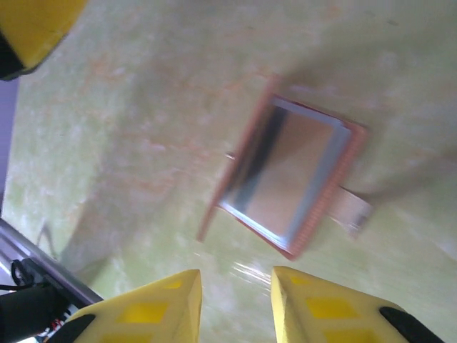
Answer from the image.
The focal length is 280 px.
1. What is the distance between the tan strip located at (x=353, y=207) and the holder located at (x=285, y=179), measured point to point?
A: 3 cm
B: 5 cm
B
2. Check whether the width of the tan strip is under 1 cm.
A: Yes
B: No
B
